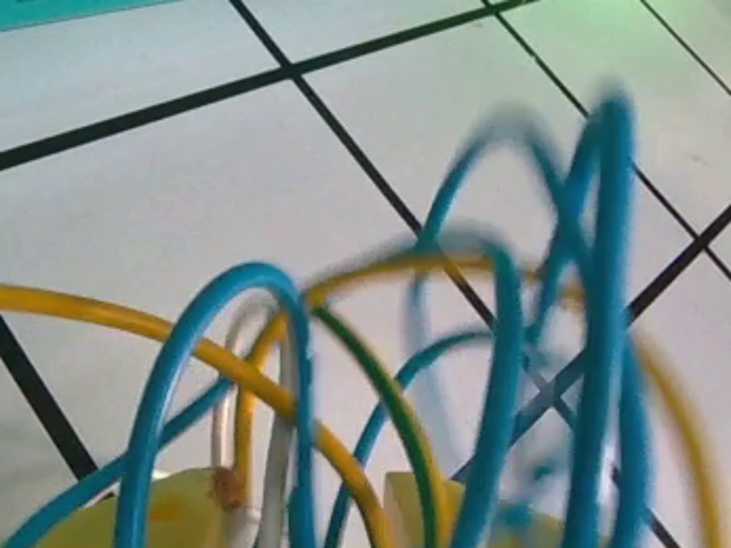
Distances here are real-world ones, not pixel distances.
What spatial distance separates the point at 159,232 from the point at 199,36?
61 mm

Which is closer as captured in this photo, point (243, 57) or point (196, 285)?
point (196, 285)

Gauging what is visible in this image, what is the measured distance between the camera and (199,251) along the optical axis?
166 millimetres

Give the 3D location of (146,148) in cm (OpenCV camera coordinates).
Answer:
(-4.6, -2.6, 17.2)

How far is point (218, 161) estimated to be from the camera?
0.180m

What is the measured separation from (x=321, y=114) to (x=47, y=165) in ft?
0.241

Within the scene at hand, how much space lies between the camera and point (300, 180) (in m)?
0.190

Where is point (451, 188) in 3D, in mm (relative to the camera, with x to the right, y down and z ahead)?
(21, -22, 211)

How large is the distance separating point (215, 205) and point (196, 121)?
0.89 inches

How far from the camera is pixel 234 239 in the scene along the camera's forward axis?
17.2 cm

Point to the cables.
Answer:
[319,395]

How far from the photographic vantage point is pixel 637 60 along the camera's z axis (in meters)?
0.314

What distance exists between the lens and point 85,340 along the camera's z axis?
14.3cm

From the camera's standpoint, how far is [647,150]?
282 mm

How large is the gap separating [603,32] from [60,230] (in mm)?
231

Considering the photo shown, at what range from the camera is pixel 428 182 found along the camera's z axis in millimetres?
214

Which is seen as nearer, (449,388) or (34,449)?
(34,449)
